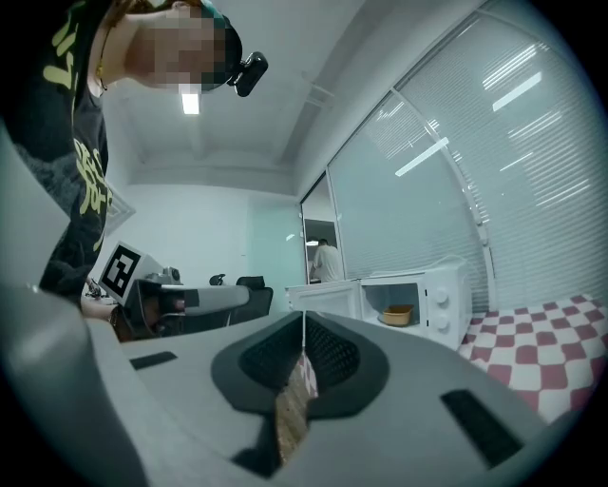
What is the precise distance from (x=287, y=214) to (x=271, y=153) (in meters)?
1.37

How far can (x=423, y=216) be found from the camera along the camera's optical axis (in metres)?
0.68

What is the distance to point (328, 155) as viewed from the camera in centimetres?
158.9

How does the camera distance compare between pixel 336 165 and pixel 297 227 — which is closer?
pixel 336 165

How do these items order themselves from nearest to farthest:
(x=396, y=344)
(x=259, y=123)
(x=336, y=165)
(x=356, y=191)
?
(x=396, y=344)
(x=356, y=191)
(x=336, y=165)
(x=259, y=123)

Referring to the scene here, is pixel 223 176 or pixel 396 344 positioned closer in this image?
pixel 396 344

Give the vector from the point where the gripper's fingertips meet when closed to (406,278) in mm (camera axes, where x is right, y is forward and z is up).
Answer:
(372, 336, -77)

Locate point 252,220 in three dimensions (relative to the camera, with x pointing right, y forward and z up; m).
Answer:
(-0.784, 2.075, 0.327)

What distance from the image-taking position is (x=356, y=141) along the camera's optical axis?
115.2 centimetres

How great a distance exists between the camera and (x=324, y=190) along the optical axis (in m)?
2.00

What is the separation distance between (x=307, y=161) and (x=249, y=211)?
1219 mm

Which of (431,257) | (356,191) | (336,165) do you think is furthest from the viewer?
(336,165)

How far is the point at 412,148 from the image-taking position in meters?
0.69

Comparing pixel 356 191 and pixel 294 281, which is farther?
pixel 294 281

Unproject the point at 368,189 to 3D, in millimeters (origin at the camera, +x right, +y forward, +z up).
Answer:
(519, 1068, 423)

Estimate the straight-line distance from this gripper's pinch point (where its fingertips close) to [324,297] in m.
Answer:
0.50

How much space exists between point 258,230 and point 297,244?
0.63 metres

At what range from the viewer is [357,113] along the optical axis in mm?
1094

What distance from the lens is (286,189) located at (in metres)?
2.45

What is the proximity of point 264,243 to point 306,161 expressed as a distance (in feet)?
4.83

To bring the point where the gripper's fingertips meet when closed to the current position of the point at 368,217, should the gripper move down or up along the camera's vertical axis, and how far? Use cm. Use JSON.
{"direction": "up", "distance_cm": 24.8}

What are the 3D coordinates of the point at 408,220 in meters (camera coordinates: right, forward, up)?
(0.647, 0.765, 0.134)

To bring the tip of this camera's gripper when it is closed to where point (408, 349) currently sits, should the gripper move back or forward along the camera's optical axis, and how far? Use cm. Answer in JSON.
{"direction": "back", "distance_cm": 5.6}

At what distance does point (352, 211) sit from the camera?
1239 millimetres

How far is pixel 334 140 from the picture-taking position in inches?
57.23

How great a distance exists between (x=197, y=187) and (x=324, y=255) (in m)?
2.36

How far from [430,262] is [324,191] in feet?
5.50
